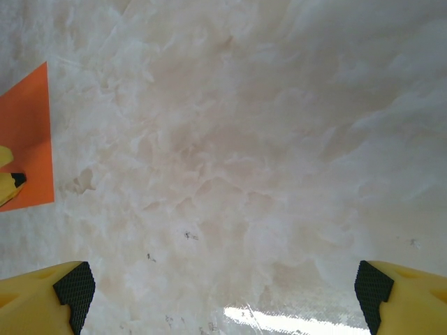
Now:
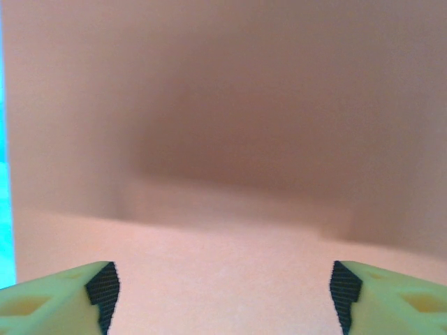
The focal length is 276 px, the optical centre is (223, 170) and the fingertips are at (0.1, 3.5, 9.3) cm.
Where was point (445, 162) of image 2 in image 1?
[194, 156]
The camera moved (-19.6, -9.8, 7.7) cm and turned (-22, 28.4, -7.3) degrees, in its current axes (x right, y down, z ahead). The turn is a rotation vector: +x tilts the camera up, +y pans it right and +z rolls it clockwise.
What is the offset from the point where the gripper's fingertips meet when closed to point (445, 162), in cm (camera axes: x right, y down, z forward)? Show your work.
Same point in image 1: (194, 156)
Lens distortion: small
Without the rotation = (194, 156) rotated by (22, -28.4, 7.3) degrees = (30, 7)
Disparity in x = 30 - 445 = -415 px
Pixels from centre = 30 - 223 = -193 px
Depth = (focal length × move right - pixels from centre × move ahead) / disparity = (276 × (-19.6) - (-193) × 7.7) / (-415) = (-5409.6 - (-1486.1)) / (-415) = -3923.5 / (-415) = 9.5 cm
Right of the camera = (x - centre x) × depth / focal length = (445 - 223) × 9.5 / 276 = 7.6 cm
Down from the camera = (y - centre y) × depth / focal length = (162 - 170) × 9.5 / 276 = -0.3 cm
Offset = (right, down, depth) - fingertips = (7.6, -0.3, 9.5) - (0.1, 3.5, 9.3) = (7.5, -3.8, 0.2) cm
Between the fingers? no
